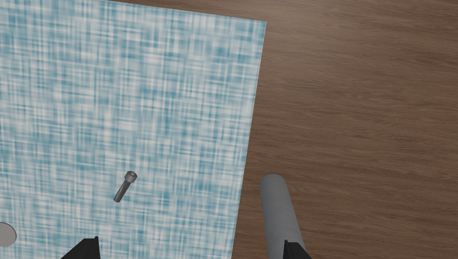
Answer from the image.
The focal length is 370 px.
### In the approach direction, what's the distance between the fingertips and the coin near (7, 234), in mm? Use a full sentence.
Along the gripper's pointing direction, the coin near (7, 234) lies ahead of the fingertips by 162 mm.

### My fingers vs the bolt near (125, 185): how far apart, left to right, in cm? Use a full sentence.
Seen from the wrist camera, the bolt near (125, 185) is offset from the fingertips by 7.0 cm left.

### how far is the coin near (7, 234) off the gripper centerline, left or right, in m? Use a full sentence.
The TCP must translate sideways to align with the coin near (7, 234), by 0.182 m left.

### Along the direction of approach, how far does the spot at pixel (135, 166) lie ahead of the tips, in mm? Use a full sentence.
Counting only the direction the gripper points, the spot at pixel (135, 166) is ahead of the jaw tips by 164 mm.

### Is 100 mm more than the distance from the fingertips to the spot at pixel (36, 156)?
No.

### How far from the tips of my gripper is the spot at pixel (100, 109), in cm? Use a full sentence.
Measured from the fingertips, the spot at pixel (100, 109) is 18.8 cm away.

